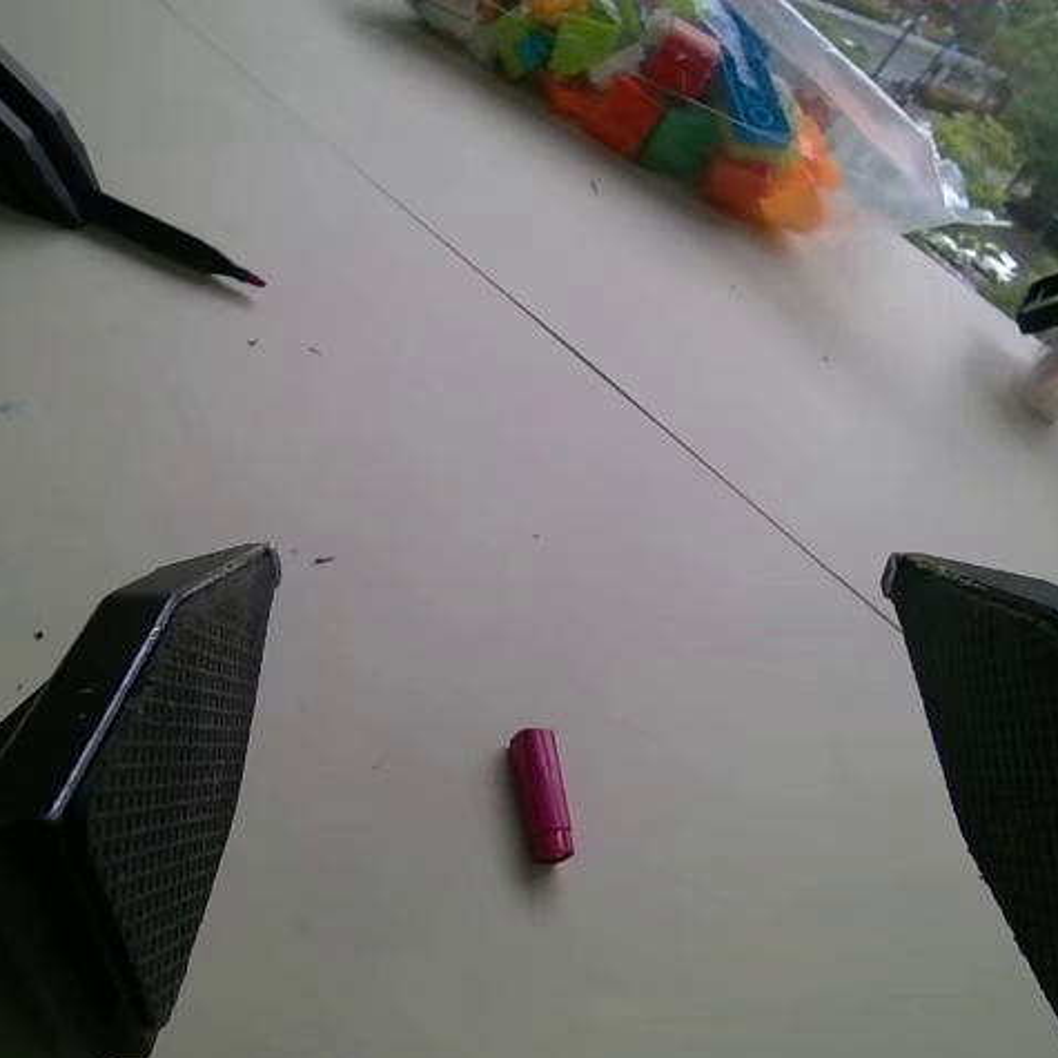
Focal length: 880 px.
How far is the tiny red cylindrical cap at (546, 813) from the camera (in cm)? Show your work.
Actual size ≈ 3.3 cm
Edge pixels: (527, 728), (558, 863)
Size in pixels = √((558 − 527)² + (863 − 728)²) = 139 px
Distance from the camera = focal length × actual size / size in pixels = 880 × 3.3 / 139 = 20.9 cm
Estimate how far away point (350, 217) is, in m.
0.360
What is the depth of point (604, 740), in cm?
23.5
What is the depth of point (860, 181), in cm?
52.1
